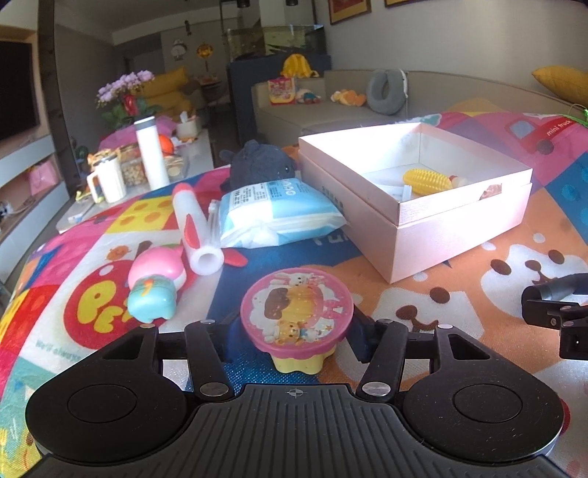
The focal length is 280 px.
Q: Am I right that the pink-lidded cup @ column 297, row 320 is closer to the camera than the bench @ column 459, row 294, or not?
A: Yes.
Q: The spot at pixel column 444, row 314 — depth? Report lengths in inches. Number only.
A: 6.5
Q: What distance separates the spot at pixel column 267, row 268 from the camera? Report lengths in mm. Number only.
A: 226
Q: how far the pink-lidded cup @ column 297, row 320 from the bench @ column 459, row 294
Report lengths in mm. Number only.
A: 137
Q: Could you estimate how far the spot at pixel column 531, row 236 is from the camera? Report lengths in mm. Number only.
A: 220
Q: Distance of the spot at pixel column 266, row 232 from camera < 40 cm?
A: Yes.
